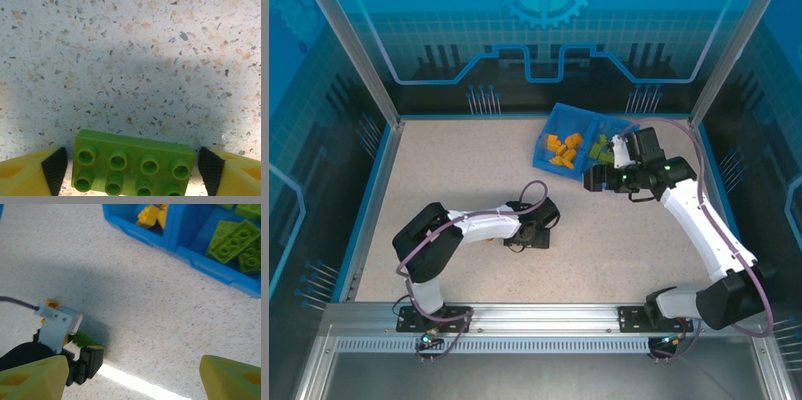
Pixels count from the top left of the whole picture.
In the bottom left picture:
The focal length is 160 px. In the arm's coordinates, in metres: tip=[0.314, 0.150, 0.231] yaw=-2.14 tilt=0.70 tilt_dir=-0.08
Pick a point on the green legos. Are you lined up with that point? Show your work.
Green legos: at (234, 240)
Where the gripper would land if lowered vertically: (177, 338)
Gap right in the image ~ 0.096 m
Gap up in the image ~ 0.147 m
Image right, in the arm's axes = (cos(yaw), sin(yaw)) = (cos(-2.14), sin(-2.14)) = (-0.539, -0.842)
Image up, in the arm's axes = (-sin(yaw), cos(yaw)) = (0.842, -0.539)
Move = gap right * image right + gap up * image up = 0.096 * (-0.539, -0.842) + 0.147 * (0.842, -0.539) = (0.072, -0.160) m
New position = tip + move = (0.314, 0.150) + (0.072, -0.160) = (0.386, -0.010) m
Distance to move = sqrt(0.072**2 + (-0.160)**2) = 0.175 m
Lined up (within 0.02 m)? 0.175 >= 0.02, so no
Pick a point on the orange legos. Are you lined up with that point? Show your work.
Orange legos: at (153, 214)
Where the gripper would land if lowered vertically: (177, 338)
Gap right in the image ~ -0.026 m
Gap up in the image ~ 0.229 m
Image right, in the arm's axes = (cos(yaw), sin(yaw)) = (cos(-2.14), sin(-2.14)) = (-0.539, -0.842)
Image up, in the arm's axes = (-sin(yaw), cos(yaw)) = (0.842, -0.539)
Move = gap right * image right + gap up * image up = -0.026 * (-0.539, -0.842) + 0.229 * (0.842, -0.539) = (0.207, -0.102) m
New position = tip + move = (0.314, 0.150) + (0.207, -0.102) = (0.521, 0.048) m
Distance to move = sqrt(0.207**2 + (-0.102)**2) = 0.231 m
Lined up (within 0.02 m)? 0.231 >= 0.02, so no
